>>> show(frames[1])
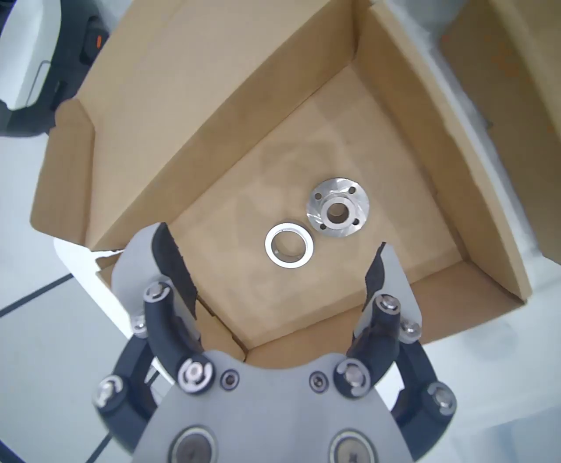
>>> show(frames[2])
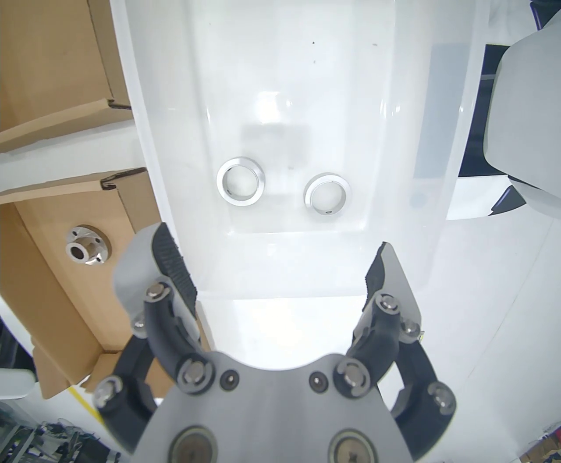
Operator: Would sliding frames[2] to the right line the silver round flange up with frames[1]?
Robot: yes
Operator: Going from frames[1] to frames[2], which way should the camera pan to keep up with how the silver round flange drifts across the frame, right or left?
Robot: left
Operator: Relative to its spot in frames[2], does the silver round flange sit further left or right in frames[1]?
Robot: right
